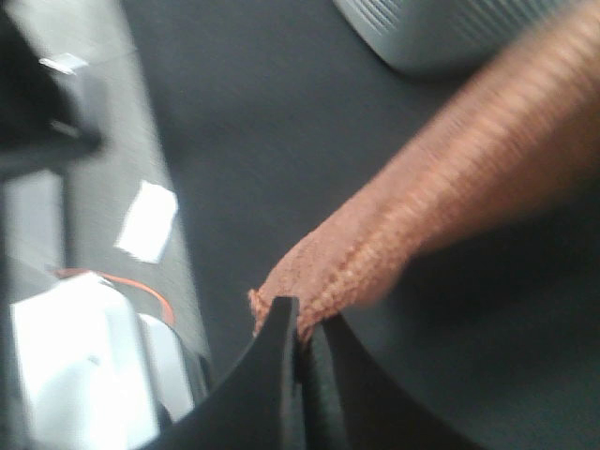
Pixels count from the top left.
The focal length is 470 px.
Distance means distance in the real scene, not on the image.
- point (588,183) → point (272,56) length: 28.8 centimetres.
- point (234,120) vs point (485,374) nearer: Point (485,374).
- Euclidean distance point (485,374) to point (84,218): 31.7 centimetres.
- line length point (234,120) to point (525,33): 25.4 centimetres.
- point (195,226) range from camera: 36.9 centimetres.
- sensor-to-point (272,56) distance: 44.2 centimetres.
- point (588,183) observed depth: 36.9 centimetres.
